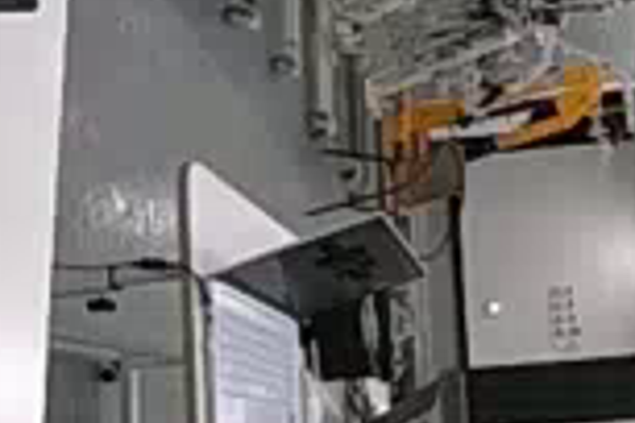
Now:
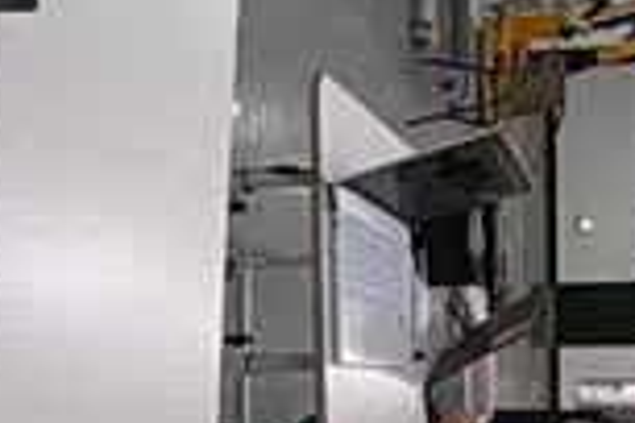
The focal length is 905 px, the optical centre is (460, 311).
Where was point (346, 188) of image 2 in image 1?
[221, 281]
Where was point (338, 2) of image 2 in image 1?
[229, 94]
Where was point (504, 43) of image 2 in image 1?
[403, 132]
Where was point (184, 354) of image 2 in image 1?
out of view
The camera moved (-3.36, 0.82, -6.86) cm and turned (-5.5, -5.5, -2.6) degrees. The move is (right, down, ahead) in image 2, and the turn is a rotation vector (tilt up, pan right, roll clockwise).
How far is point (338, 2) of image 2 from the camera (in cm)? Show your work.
In image 1: (229, 94)
Lens distortion: small
With the camera's turn undone = (229, 94) rotated by (5.5, 5.5, 2.6) degrees = (326, -4)
Disparity in x = 326 − 338 = -12 px
Pixels from centre = 326 − 460 = -134 px
Depth = (focal length × move right − pixels from centre × move ahead) ÷ disparity = (905 × (-3.36) − (-134) × (-6.86)) ÷ (-12) = (-3040.8 − 919.24) ÷ (-12) = -3960.04 ÷ (-12) = 330.0 cm
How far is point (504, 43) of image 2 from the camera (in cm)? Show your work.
In image 1: (403, 132)
Lens distortion: small
With the camera's turn undone = (403, 132) rotated by (5.5, 5.5, 2.6) degrees = (500, 39)
Disparity in x = 500 − 504 = -4 px, too small to triangulate
Estimated depth ≈ 634.3 cm
